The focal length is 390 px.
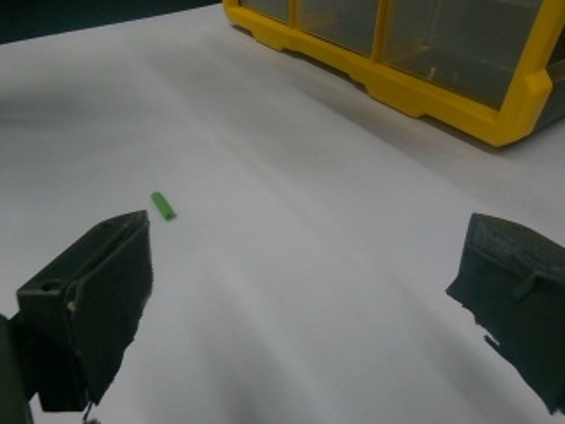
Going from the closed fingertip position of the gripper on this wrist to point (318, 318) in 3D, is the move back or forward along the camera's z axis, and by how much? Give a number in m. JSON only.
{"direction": "forward", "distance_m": 0.064}

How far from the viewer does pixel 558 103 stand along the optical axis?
0.26 meters

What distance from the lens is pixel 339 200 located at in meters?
0.24

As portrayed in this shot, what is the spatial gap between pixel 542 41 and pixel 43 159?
1.103ft

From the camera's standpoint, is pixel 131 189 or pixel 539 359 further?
pixel 131 189

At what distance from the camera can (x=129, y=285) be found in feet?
0.26

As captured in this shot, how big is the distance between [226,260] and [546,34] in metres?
0.21

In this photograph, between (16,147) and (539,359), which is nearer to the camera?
(539,359)

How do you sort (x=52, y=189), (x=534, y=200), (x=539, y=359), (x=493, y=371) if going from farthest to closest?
(x=52, y=189) > (x=534, y=200) > (x=493, y=371) > (x=539, y=359)

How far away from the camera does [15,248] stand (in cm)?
21.6

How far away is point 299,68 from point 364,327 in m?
0.29

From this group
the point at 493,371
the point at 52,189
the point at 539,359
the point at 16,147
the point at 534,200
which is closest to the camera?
the point at 539,359

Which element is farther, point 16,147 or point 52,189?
point 16,147

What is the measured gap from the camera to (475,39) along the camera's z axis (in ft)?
0.84

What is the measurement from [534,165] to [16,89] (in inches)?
18.37

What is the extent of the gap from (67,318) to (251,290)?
0.428ft

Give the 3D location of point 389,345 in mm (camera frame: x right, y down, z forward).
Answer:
(45, 57, 166)

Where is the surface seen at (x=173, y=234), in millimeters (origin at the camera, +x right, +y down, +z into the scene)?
(-63, 13, 220)

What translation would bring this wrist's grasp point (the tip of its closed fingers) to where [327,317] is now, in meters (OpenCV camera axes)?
(0.017, 0.042, 0.065)

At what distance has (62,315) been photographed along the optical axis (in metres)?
0.06

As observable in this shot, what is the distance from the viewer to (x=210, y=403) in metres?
0.15

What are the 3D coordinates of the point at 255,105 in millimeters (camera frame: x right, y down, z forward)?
(-24, -92, 331)

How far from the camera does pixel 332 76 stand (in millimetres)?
369

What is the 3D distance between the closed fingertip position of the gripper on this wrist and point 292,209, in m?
0.12

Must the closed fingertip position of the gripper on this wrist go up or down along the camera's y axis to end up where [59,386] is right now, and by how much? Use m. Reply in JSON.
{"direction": "down", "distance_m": 0.024}

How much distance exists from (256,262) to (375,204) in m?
0.08

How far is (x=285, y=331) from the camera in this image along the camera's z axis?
6.78 inches
